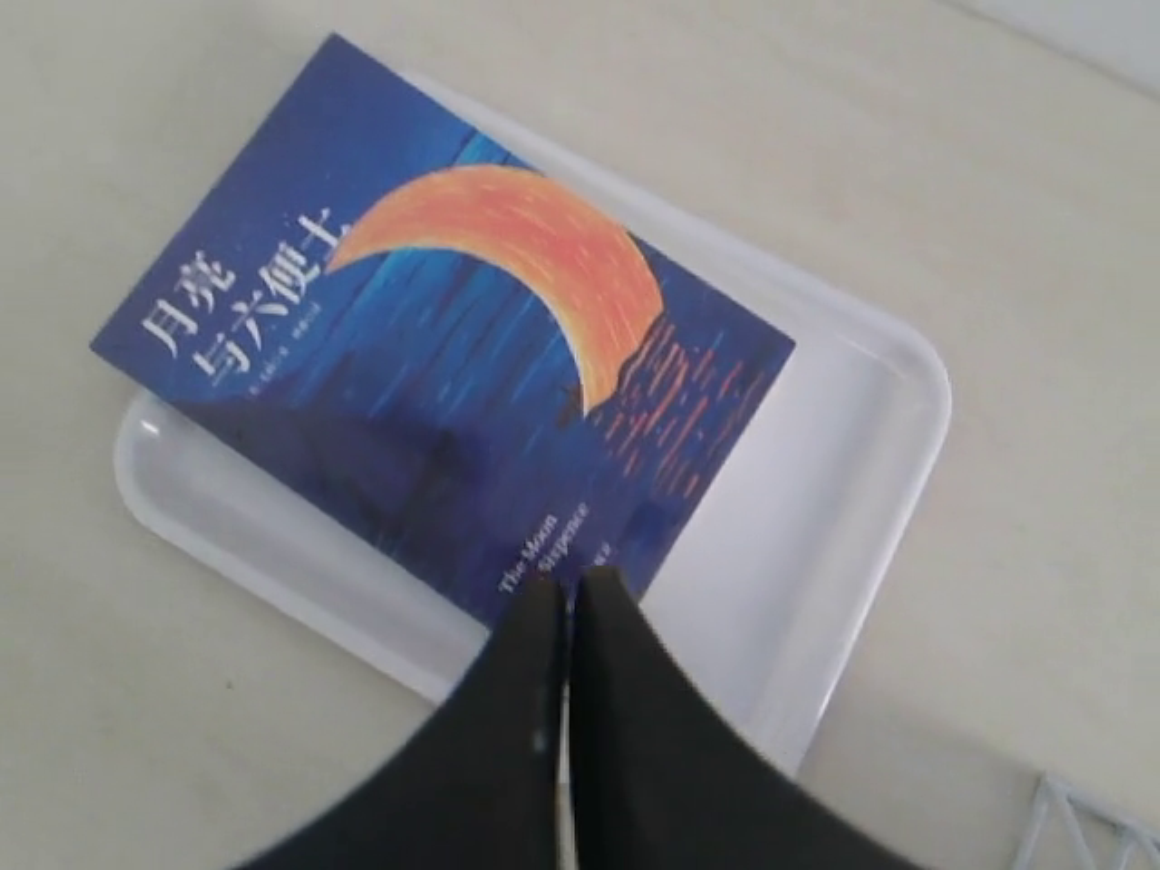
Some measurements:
If the book swapped spots with whatever lies at the centre of the frame, would the book head right or left?
Right.
For a grab at the centre of this view, which way would the grab be too far relative to the book, left or right?
Right.
